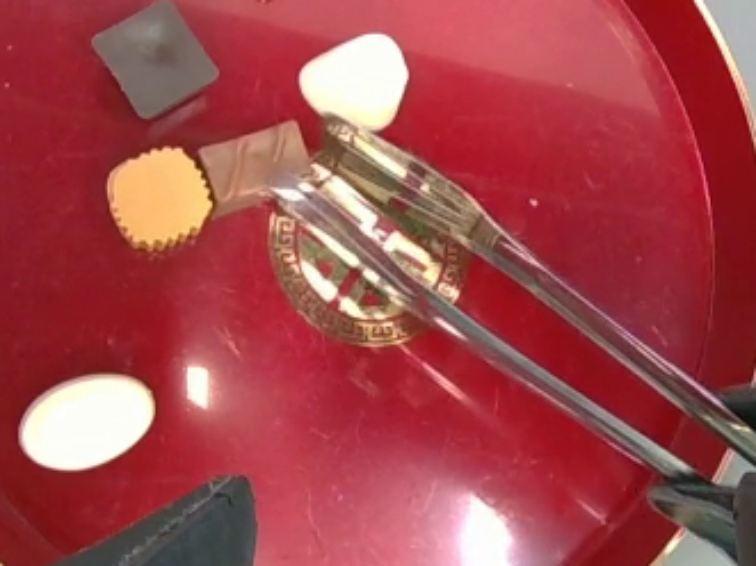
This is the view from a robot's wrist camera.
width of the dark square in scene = 3 cm.
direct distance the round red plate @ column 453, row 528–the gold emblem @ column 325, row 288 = 9 cm.
